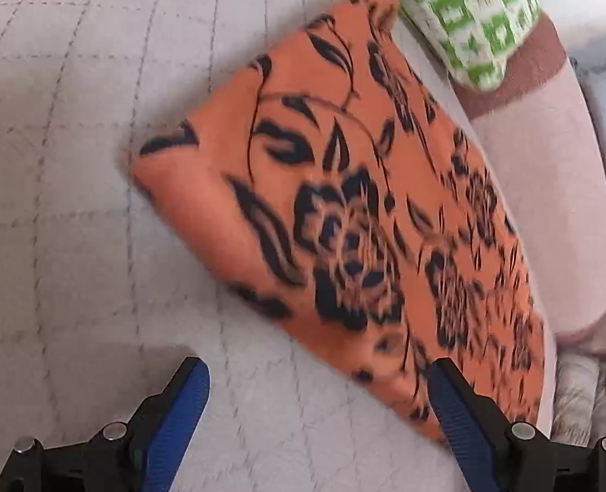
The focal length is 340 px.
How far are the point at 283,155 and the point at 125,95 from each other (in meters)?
0.072

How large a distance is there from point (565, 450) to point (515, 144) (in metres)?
0.529

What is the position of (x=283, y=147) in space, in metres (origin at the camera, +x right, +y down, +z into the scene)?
(-0.008, -0.039, 0.132)

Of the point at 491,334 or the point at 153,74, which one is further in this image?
the point at 491,334

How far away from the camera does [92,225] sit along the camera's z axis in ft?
0.338

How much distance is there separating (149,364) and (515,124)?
21.86 inches

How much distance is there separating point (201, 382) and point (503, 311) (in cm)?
32.2

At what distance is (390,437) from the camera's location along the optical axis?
191mm

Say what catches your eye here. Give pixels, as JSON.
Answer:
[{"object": "pale quilted bed cover", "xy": [13, 140]}]

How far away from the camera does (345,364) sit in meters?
0.152

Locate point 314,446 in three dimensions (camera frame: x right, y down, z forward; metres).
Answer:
(0.005, 0.099, 0.150)

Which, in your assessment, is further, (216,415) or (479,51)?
(479,51)

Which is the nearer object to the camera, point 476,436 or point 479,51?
point 476,436

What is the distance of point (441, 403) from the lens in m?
0.094

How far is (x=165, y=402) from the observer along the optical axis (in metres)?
0.081

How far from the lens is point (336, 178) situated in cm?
15.1

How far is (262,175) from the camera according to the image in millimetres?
126

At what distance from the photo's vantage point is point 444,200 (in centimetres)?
24.0
